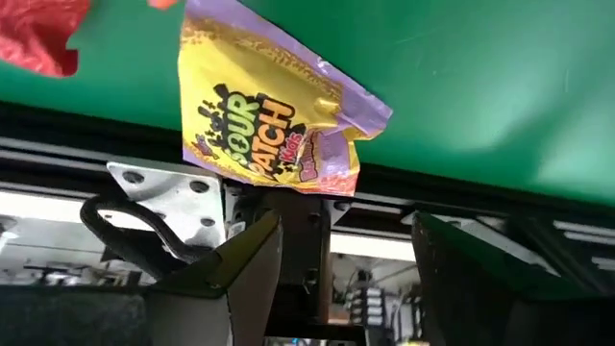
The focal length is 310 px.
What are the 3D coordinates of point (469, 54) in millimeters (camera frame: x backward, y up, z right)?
(-103, 41, 53)

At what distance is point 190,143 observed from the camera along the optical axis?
13.0 centimetres

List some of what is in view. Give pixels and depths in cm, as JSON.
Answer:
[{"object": "yellow candy packet", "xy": [264, 110], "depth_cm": 10.2}]

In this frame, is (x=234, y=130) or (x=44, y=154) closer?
(x=234, y=130)

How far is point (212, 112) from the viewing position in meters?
0.11

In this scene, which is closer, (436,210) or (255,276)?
(255,276)

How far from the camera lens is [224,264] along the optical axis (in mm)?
69

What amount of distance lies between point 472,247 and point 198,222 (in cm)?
15.4

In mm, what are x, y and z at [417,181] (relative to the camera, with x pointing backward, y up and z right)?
(-169, -3, 58)

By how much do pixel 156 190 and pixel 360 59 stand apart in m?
0.12

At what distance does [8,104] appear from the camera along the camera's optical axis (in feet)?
0.45

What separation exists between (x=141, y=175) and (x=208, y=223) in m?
0.06

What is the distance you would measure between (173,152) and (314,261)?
0.270ft

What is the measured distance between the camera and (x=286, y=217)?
0.14m

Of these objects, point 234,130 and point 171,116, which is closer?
point 234,130

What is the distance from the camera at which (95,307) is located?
0.04 meters

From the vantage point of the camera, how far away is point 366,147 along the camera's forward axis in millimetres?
153

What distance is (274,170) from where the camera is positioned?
0.12 metres
